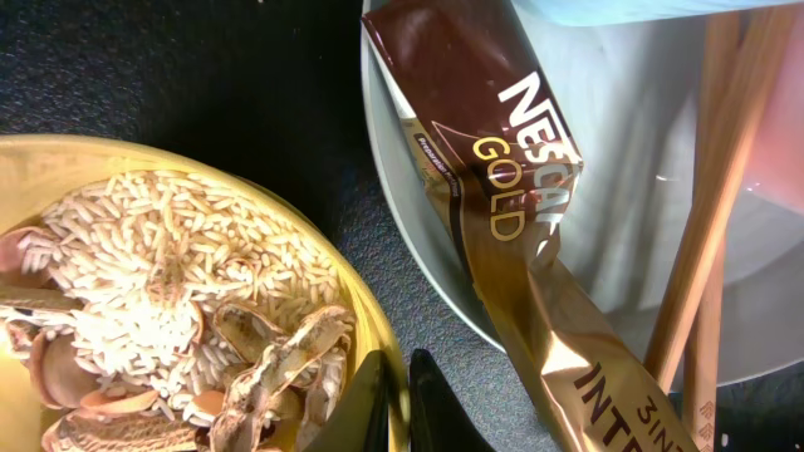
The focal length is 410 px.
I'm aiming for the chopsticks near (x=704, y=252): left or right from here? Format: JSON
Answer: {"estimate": "right"}
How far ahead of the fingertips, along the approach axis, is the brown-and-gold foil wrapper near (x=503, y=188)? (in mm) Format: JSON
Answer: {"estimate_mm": 25}
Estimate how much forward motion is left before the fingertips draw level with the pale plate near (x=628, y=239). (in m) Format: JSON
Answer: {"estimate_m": 0.05}
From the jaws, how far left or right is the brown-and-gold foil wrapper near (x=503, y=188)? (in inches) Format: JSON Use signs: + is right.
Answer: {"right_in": 1}
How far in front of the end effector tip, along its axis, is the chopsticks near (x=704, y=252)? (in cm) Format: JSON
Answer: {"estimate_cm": 2}
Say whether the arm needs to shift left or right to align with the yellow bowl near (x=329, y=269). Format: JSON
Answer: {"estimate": "left"}
